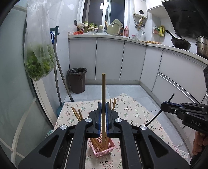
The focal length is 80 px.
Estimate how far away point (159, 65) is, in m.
0.859
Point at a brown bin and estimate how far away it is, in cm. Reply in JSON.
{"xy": [77, 80], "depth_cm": 97.3}
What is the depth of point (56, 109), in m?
0.657
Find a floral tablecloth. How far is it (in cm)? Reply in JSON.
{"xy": [136, 114], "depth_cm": 43.9}
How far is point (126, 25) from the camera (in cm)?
139.7
